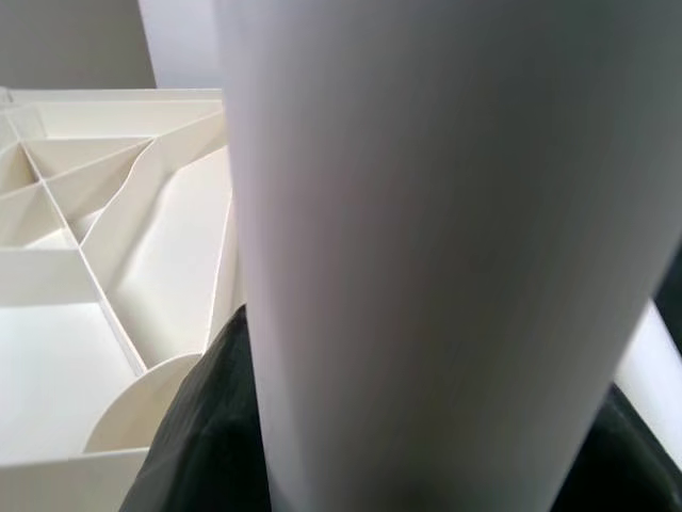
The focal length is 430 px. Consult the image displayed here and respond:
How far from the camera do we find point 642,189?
45 millimetres

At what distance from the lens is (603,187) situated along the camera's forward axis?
4.4cm

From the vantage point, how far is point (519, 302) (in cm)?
4.8

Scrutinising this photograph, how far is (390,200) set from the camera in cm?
4.4

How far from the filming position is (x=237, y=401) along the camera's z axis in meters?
0.06

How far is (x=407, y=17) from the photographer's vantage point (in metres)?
0.04

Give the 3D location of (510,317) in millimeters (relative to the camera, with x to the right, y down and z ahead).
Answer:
(19, 7, 48)

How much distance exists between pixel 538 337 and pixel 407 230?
21 mm

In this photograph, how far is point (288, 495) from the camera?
6.2 centimetres

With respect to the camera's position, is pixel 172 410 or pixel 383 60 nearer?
pixel 383 60

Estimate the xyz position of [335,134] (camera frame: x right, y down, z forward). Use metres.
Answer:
(-0.001, -0.012, 0.044)

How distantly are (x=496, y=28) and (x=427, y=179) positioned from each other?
0.01 meters

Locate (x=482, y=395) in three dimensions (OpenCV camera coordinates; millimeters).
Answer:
(17, 18, 53)

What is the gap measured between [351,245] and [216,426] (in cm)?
3.2

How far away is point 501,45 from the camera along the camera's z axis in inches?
1.50

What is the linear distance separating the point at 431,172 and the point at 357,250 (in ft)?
0.04

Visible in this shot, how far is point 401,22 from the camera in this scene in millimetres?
38
